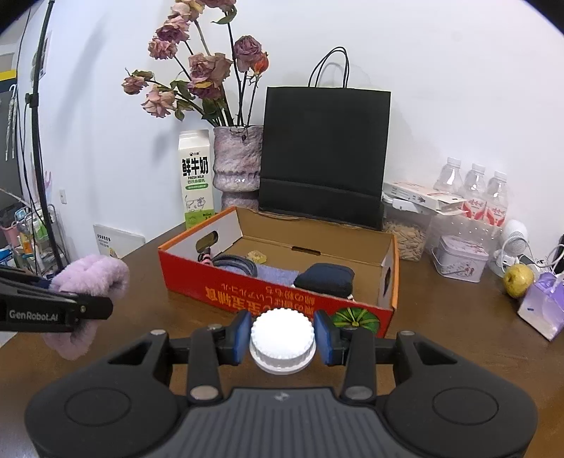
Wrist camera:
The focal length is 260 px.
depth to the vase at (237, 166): 53.1 cm
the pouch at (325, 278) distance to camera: 32.0 cm
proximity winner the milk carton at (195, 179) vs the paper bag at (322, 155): the paper bag
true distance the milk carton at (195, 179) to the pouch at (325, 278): 39.0 cm
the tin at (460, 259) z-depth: 42.5 cm
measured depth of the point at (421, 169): 50.7 cm
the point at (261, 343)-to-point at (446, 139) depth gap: 32.7 cm
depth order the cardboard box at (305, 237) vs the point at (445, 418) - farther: the cardboard box at (305, 237)
